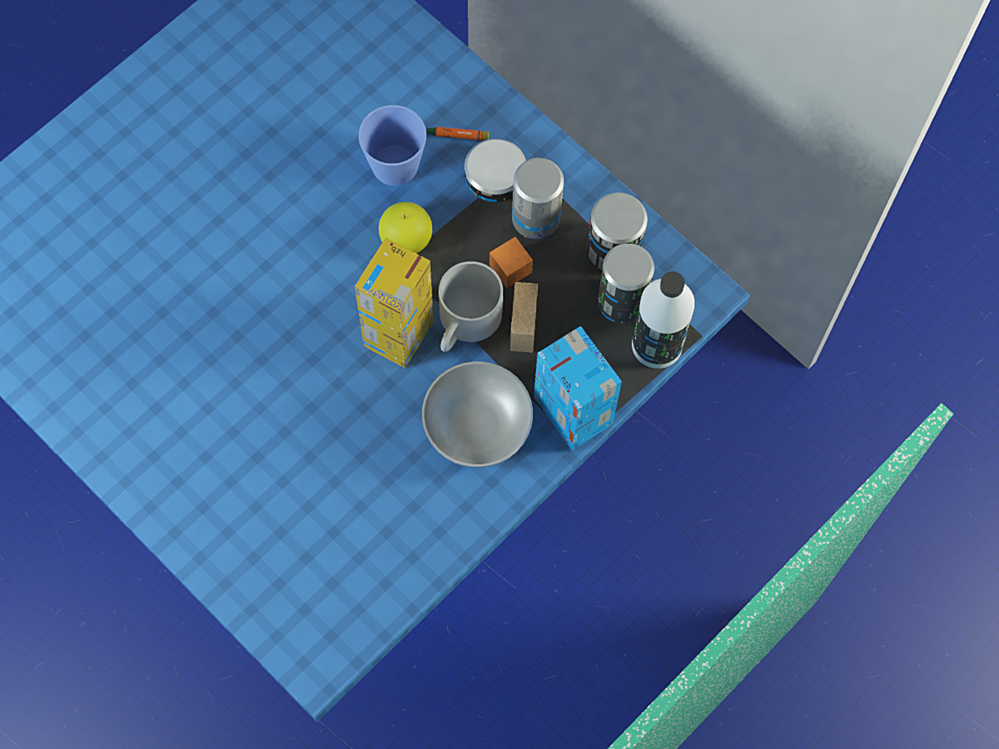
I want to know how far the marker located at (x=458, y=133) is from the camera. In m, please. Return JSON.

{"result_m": 2.59}

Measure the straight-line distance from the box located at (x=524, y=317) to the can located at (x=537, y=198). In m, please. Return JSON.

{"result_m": 0.16}

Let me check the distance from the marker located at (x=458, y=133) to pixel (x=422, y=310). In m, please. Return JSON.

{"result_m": 0.31}

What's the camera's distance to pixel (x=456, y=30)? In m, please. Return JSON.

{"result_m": 3.69}

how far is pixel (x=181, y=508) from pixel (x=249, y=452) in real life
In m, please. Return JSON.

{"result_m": 0.11}

